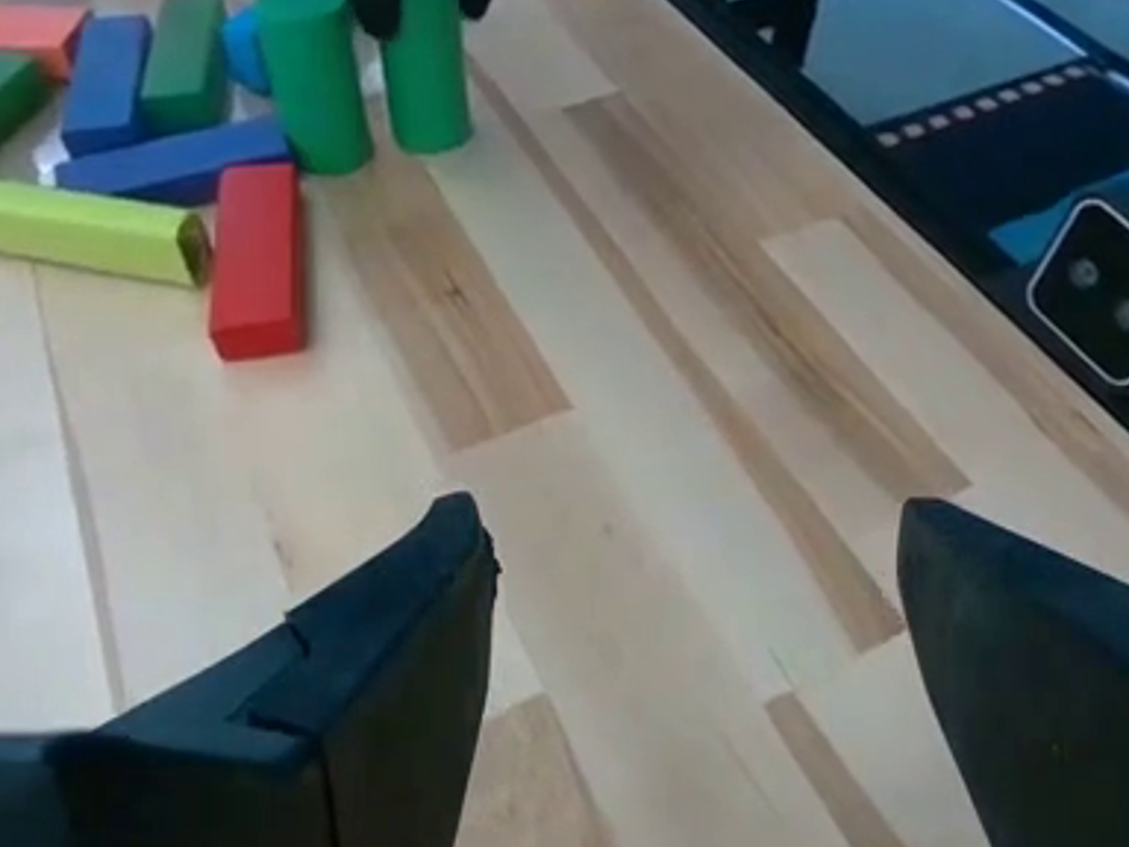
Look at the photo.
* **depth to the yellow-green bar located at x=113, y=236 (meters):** 0.288
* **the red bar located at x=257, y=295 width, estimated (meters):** 0.026
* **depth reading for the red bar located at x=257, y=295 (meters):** 0.281
